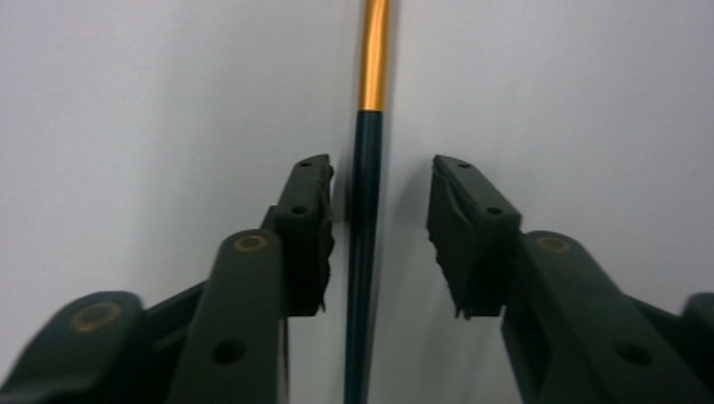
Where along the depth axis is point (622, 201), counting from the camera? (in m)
Around 0.105 meters.
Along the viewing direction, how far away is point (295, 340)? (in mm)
Around 121 millimeters.
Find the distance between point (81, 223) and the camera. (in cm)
Around 12.3 centimeters.
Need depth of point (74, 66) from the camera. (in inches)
Around 4.6 inches.
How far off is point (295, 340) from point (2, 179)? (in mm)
Around 114 millimeters.
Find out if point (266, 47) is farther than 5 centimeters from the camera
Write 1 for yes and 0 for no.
1
